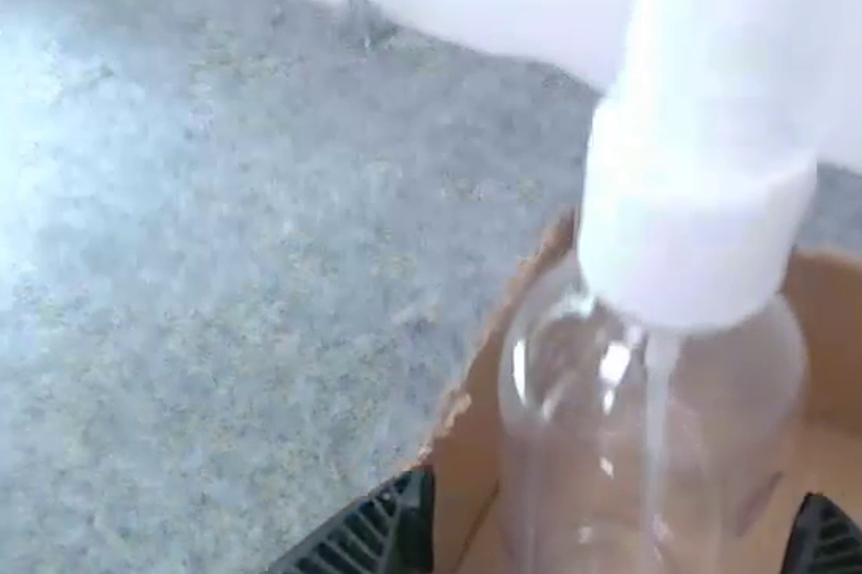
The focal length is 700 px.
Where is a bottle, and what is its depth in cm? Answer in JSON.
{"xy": [653, 362], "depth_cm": 8.9}
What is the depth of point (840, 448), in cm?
19.6
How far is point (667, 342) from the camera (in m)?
0.086
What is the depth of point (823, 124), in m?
0.288
